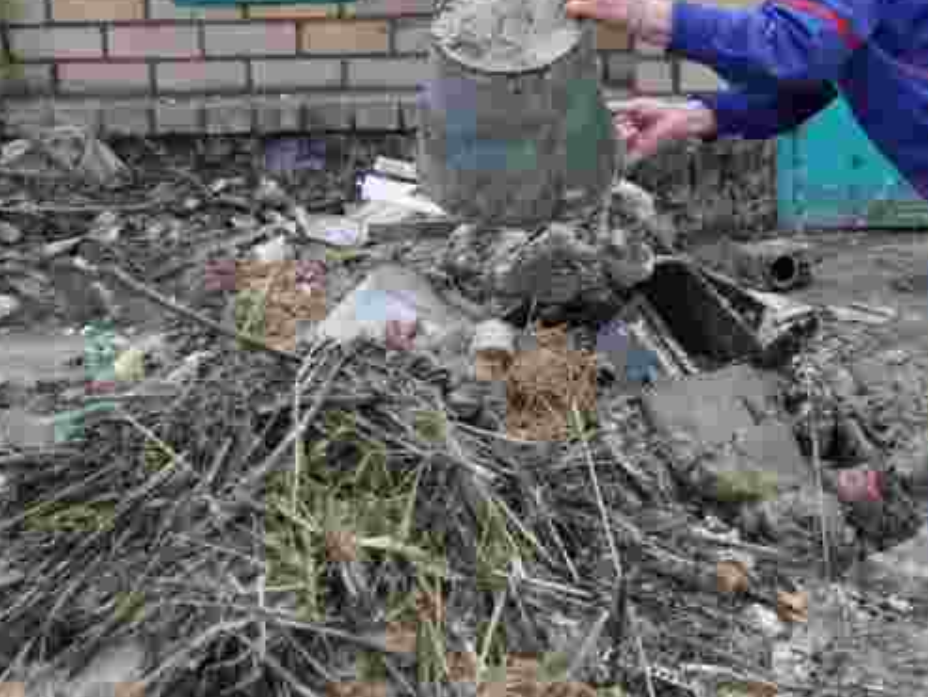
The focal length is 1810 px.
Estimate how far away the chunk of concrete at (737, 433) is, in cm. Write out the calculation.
Opposite edges: (698, 371), (752, 499)
Physical span: about 29.8 cm
Span in pixels = sqrt((752 - 698)^2 + (499 - 371)^2) = 139 px
Distance = focal length * physical span / span in pixels = 1810 * 29.8 / 139 = 388.0 cm
